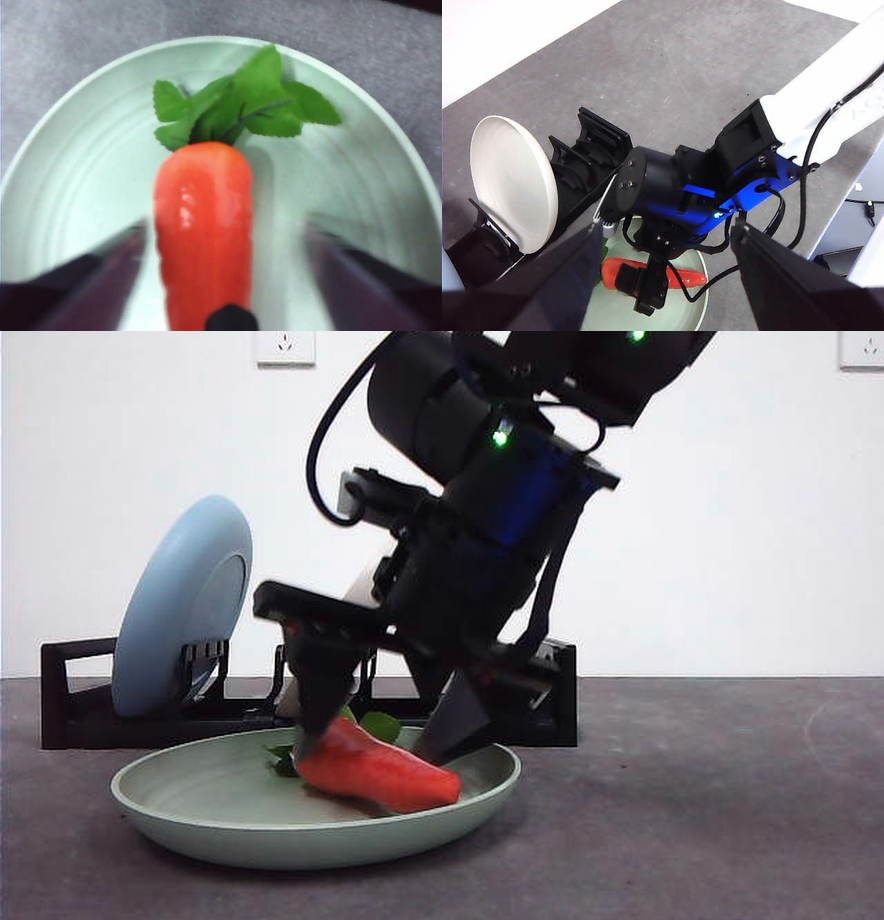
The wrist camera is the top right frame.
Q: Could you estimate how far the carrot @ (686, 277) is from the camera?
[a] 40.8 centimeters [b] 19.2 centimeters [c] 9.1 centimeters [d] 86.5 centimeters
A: a
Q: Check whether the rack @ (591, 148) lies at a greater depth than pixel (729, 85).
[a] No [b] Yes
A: a
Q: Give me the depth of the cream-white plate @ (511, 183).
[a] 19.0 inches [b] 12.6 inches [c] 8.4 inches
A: a
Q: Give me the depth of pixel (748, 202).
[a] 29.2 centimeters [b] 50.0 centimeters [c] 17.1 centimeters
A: a
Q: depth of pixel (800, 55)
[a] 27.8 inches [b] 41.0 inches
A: a
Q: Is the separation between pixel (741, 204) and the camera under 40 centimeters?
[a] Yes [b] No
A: a
